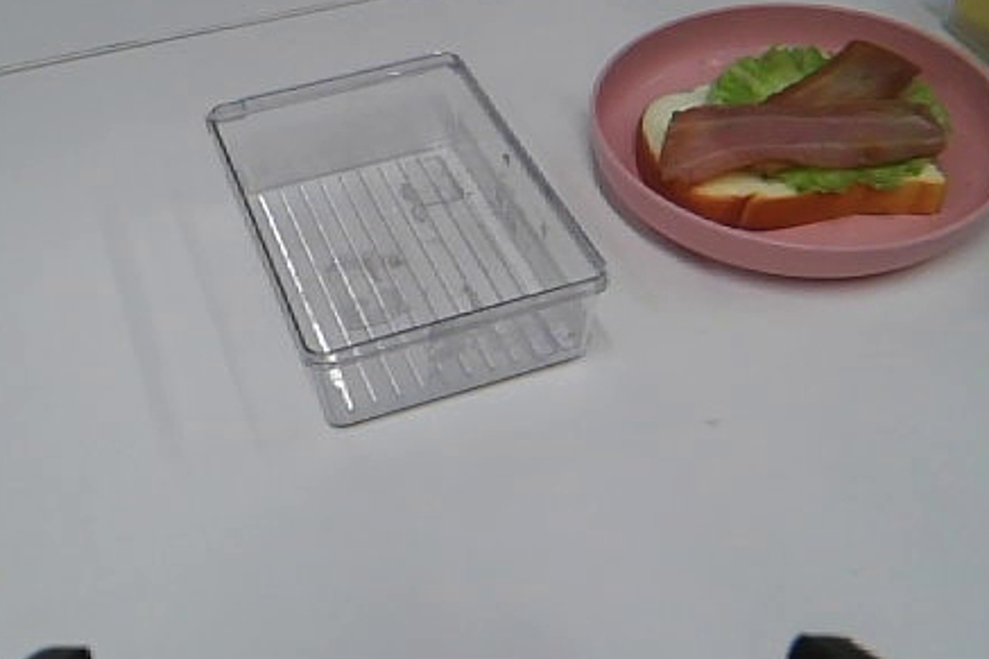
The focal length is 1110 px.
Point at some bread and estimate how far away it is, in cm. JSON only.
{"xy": [750, 202], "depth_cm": 53.2}
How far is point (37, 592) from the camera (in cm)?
42.6
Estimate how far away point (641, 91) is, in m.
0.62
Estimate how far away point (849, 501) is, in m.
0.44
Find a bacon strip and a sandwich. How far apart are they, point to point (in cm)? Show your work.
Bacon strip: pixel (709, 141), depth ≈ 54.1 cm
Sandwich: pixel (800, 137), depth ≈ 54.1 cm
Difference in the image plane ≈ 4.3 cm
Depth difference = 54.1 - 54.1 = 0.0 cm
Distance = √(difference in the image plane² + depth difference²) = √(4.3² + 0.0²) = 4.3 cm
